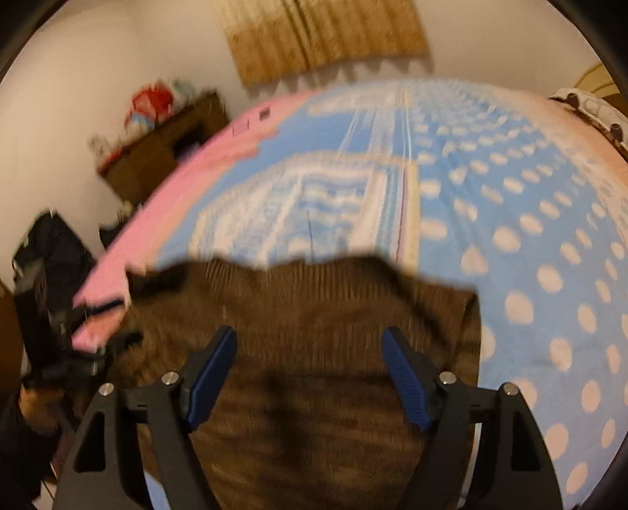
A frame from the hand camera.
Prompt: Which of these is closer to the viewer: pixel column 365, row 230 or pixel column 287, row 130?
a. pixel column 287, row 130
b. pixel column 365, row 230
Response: b.

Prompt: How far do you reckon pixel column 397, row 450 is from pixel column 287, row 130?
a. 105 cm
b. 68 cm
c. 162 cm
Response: b.

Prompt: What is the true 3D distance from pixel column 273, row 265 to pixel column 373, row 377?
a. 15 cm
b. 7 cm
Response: a.

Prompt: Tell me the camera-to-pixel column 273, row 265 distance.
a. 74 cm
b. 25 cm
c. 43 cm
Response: b.

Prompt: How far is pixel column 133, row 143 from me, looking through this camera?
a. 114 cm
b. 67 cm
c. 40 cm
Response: a.

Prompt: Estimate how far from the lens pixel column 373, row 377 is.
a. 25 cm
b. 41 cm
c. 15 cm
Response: c.

